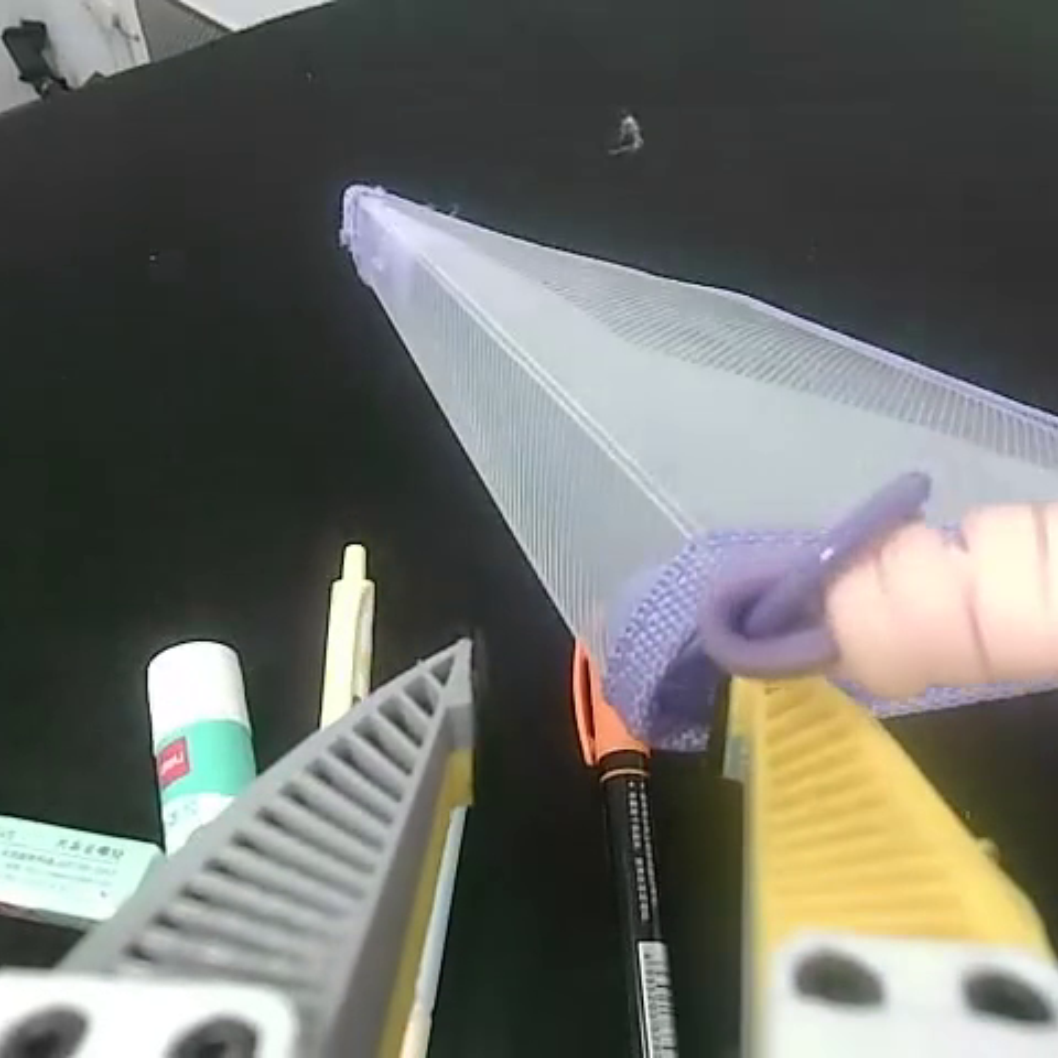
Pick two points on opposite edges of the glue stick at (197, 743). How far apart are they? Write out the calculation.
Actual span ≈ 2.1 cm
Edges: (152, 749), (250, 738)
Apparent span = √((250 - 152)² + (749 - 738)²) = 99 px
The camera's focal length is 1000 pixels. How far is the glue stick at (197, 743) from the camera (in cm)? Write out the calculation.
Distance = focal length · actual span / apparent span = 1000 · 2.1 / 99 = 21.2 cm
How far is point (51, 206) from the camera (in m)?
0.406
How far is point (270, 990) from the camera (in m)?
0.079
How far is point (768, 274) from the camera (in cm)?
37.7
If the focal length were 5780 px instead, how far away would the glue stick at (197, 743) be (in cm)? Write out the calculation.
Distance = focal length · actual span / apparent span = 5780 · 2.1 / 99 = 122.6 cm
